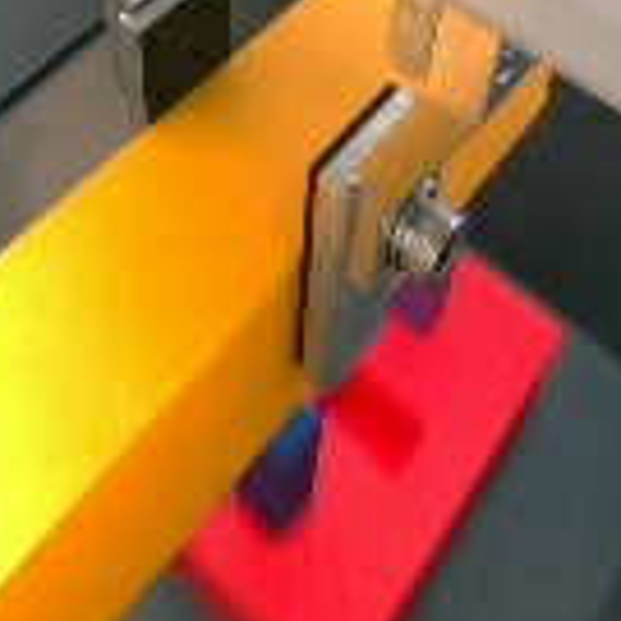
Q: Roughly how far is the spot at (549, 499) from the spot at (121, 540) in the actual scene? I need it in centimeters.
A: 39.8
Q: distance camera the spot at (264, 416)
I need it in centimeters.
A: 14.3
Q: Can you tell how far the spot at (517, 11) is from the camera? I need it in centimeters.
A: 7.3
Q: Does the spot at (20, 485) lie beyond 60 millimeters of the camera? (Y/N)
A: Y.
